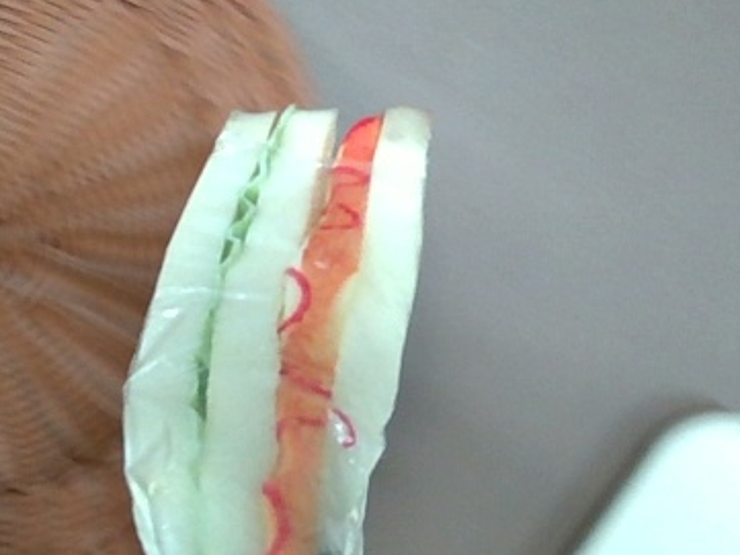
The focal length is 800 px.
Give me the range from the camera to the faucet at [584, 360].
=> No faucet in this image.
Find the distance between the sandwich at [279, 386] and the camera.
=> 12.7 centimetres.
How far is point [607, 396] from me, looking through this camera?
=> 34.3 centimetres.
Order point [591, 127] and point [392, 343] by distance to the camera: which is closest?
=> Point [392, 343].
